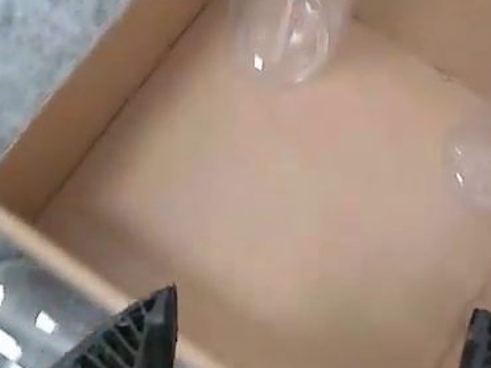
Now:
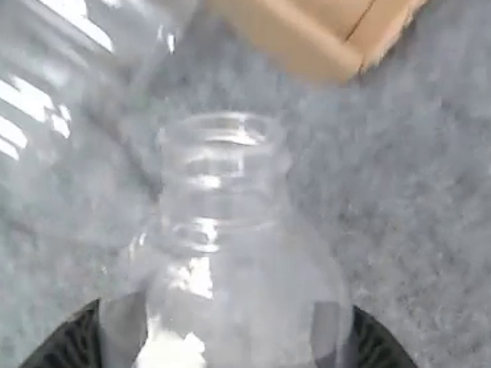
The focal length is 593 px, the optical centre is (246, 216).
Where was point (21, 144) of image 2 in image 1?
out of view
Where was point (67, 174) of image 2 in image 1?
out of view
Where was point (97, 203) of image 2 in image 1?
out of view
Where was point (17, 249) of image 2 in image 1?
out of view
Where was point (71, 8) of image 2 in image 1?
out of view
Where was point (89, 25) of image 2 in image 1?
out of view
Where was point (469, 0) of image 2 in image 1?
out of view
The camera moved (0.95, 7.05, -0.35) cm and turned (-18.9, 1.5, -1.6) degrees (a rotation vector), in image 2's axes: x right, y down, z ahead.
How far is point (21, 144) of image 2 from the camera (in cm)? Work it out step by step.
Match in image 1: out of view, so can't triangulate
Depth ≈ 22.3 cm
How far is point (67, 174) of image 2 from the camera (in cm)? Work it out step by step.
Match in image 1: out of view, so can't triangulate
Depth ≈ 22.6 cm
